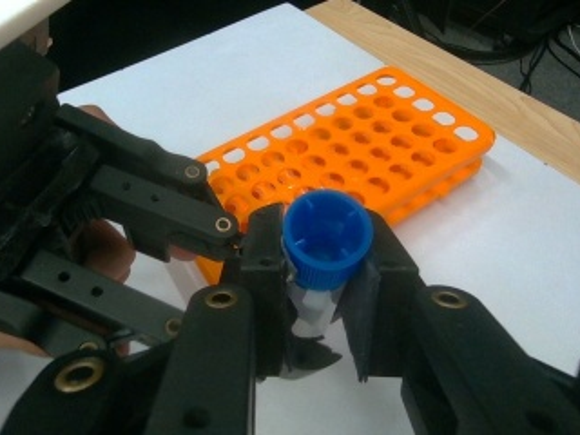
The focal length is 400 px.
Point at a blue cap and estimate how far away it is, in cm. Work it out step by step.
Location: (328, 225)
Edges: (328, 191), (328, 289)
Apparent size = 289 - 191 = 98 px
True size ≈ 2.2 cm
Depth = focal length * true size / apparent size = 400 * 2.2 / 98 = 9.0 cm
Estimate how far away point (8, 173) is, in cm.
11.8
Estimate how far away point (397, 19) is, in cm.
142.8
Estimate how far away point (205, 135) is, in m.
0.40
